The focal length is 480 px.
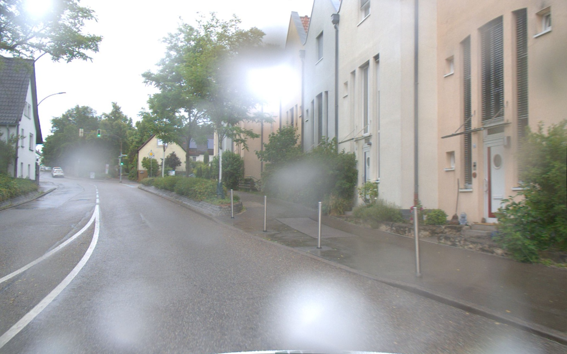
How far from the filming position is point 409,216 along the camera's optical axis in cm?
1389

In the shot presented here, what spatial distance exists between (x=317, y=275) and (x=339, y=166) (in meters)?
10.2

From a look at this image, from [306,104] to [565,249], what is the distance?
680 inches

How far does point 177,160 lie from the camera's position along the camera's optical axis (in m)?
65.8

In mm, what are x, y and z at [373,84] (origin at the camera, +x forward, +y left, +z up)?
(16161, -2888, 2886)

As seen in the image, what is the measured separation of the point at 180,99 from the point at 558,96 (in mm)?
18443

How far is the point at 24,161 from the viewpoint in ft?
114

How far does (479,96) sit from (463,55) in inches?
57.0

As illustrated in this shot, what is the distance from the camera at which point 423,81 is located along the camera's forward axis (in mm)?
14281

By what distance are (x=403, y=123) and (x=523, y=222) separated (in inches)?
242

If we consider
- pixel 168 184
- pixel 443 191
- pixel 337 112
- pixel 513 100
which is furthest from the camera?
pixel 168 184

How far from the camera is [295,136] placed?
86.4ft

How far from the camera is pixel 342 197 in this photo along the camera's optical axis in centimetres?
1723

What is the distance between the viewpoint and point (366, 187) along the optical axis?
51.4 ft

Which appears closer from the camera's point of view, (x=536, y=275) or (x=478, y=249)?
(x=536, y=275)

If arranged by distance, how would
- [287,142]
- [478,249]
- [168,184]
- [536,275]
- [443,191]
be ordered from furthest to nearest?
[168,184], [287,142], [443,191], [478,249], [536,275]

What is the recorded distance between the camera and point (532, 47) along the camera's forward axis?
10.7m

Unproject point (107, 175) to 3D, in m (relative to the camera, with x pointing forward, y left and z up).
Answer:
(79.38, 30.11, -0.23)

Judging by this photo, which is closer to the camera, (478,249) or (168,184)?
(478,249)

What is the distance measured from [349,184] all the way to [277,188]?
7774mm

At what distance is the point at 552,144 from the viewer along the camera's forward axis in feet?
25.7

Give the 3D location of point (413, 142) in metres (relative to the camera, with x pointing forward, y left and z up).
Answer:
(14.13, -3.73, 0.89)

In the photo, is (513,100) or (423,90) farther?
(423,90)
